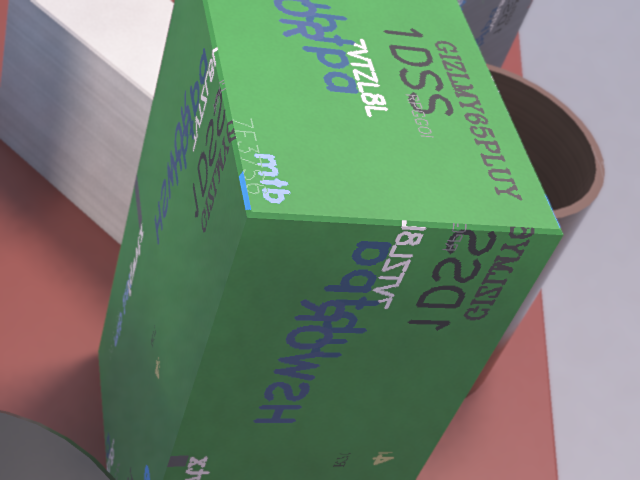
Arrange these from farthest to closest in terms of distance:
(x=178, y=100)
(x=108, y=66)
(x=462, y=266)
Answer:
(x=108, y=66) → (x=178, y=100) → (x=462, y=266)

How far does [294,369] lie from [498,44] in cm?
28.7

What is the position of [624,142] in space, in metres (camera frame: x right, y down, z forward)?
(0.543, -0.174, 2.017)

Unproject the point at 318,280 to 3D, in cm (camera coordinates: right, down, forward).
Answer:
(0.0, 0.8, 22.1)

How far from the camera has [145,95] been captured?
0.36 m

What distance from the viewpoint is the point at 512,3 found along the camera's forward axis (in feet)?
1.55

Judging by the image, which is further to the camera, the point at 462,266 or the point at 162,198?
the point at 162,198

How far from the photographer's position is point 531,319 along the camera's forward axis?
442mm

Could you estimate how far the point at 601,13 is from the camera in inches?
91.42

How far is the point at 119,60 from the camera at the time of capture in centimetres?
37.1

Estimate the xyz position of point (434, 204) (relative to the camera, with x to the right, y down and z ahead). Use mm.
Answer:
(22, -7, 220)

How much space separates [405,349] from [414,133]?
0.05m

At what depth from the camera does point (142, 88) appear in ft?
1.20

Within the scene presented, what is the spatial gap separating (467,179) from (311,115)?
0.03 m

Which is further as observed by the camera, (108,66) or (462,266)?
(108,66)

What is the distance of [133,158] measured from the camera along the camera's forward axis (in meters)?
0.38

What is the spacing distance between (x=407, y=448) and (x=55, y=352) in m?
0.14

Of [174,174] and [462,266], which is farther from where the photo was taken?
[174,174]

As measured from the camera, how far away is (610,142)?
2005 mm

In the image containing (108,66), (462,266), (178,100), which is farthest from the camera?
(108,66)

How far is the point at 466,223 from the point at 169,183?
8.5 centimetres

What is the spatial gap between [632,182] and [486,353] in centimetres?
176.4

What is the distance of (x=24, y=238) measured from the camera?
1.313 feet
